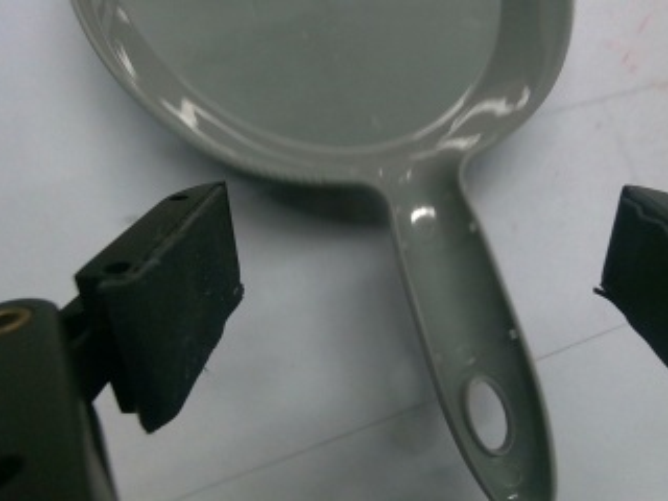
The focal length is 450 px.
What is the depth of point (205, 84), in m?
0.172
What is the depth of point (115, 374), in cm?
6.9
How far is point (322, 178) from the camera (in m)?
0.166
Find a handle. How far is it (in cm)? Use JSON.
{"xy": [470, 330], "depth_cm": 16.5}
